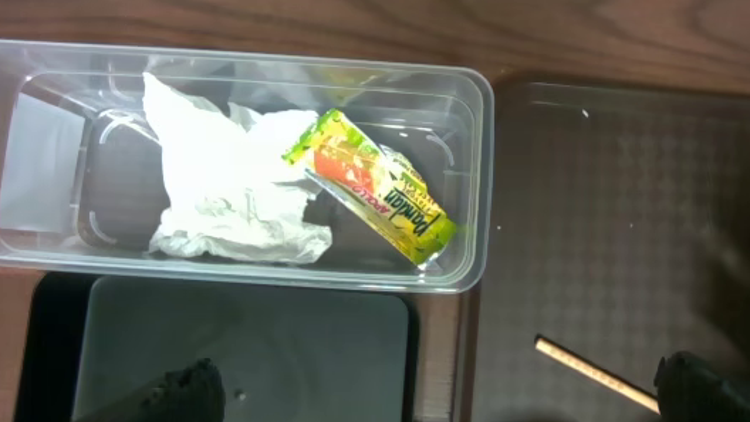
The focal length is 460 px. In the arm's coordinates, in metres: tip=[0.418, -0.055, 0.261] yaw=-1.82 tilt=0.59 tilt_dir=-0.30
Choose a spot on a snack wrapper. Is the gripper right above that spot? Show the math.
Snack wrapper: at (368, 175)
Where the gripper would land: (422, 305)
Gap right in the picture ~ -0.043 m
Gap up in the picture ~ 0.097 m
Picture right, in the arm's axes = (cos(yaw), sin(yaw)) = (cos(-1.82), sin(-1.82)) = (-0.247, -0.969)
Picture up, in the arm's axes = (-sin(yaw), cos(yaw)) = (0.969, -0.247)
Move = gap right * picture right + gap up * picture up = -0.043 * (-0.247, -0.969) + 0.097 * (0.969, -0.247) = (0.105, 0.018) m
Goal = tip + move = (0.418, -0.055) + (0.105, 0.018) = (0.523, -0.037) m
Distance to move = sqrt(0.105**2 + 0.018**2) = 0.107 m
Lined up (within 0.02 m)? 0.107 >= 0.02, so no
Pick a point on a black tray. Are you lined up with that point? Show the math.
Black tray: at (671, 222)
Where the gripper would land: (422, 305)
Gap right in the picture ~ 0.197 m
Gap up in the picture ~ 0.068 m
Picture right, in the arm's axes = (cos(yaw), sin(yaw)) = (cos(-1.82), sin(-1.82)) = (-0.247, -0.969)
Picture up, in the arm's axes = (-sin(yaw), cos(yaw)) = (0.969, -0.247)
Move = gap right * picture right + gap up * picture up = 0.197 * (-0.247, -0.969) + 0.068 * (0.969, -0.247) = (0.017, -0.208) m
Goal = tip + move = (0.418, -0.055) + (0.017, -0.208) = (0.435, -0.263) m
Distance to move = sqrt(0.017**2 + (-0.208)**2) = 0.209 m
Lined up (within 0.02 m)? 0.209 >= 0.02, so no
